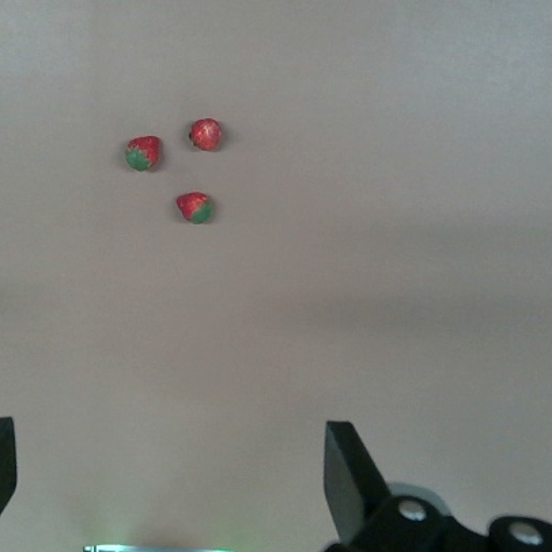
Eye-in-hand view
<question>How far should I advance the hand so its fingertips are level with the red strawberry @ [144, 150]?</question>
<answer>The approach depth from the fingertips to the red strawberry @ [144, 150] is about 14.4in.</answer>
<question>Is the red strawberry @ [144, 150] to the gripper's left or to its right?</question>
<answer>The red strawberry @ [144, 150] is positioned to the gripper's left.</answer>
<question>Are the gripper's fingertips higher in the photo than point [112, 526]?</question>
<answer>Yes.</answer>
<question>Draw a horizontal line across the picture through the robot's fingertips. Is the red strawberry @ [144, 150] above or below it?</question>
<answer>In the picture, the red strawberry @ [144, 150] is above the robot's fingertips.</answer>
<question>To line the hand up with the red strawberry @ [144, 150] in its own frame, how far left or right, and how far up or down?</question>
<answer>In the gripper's own frame, pointing the fingers straight at the red strawberry @ [144, 150] calls for a shift of 1.9in to the left and 4.2in up.</answer>
